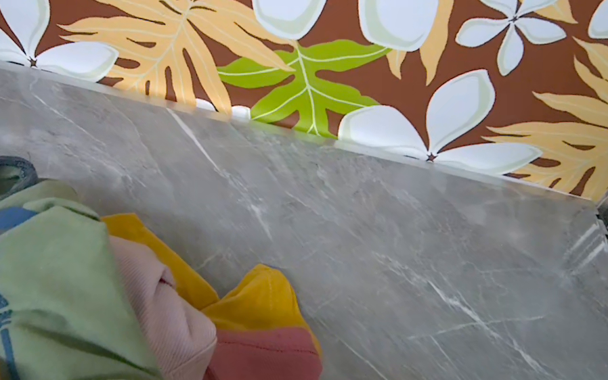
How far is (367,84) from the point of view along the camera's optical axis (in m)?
0.520

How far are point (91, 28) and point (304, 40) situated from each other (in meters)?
0.247

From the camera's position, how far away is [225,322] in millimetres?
316

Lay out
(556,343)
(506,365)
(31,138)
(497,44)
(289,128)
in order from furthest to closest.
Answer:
(289,128) → (497,44) → (31,138) → (556,343) → (506,365)

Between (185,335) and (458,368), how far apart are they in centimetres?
24.2

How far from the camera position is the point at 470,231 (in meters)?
0.479

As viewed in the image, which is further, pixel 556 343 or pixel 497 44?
pixel 497 44

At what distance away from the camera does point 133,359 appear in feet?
0.579

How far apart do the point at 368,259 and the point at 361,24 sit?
22.4 cm

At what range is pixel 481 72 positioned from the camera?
499 millimetres

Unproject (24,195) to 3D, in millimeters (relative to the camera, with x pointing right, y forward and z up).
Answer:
(-137, 210, -3)

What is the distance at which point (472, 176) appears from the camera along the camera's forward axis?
56.4cm

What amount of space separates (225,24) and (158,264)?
0.326 m

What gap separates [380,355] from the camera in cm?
36.1

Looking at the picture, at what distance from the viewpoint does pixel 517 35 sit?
471mm

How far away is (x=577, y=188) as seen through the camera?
58.3 centimetres

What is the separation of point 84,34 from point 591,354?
59.0cm

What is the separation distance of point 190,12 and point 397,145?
0.919 feet

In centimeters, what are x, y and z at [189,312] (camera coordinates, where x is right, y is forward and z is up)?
(-6.1, 23.4, -6.0)

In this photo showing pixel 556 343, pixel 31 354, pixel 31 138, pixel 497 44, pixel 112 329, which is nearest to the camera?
pixel 31 354

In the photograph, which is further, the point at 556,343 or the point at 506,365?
the point at 556,343

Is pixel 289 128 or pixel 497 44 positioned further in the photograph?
pixel 289 128

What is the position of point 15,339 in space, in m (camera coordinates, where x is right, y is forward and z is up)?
(-0.106, 0.156, -0.051)
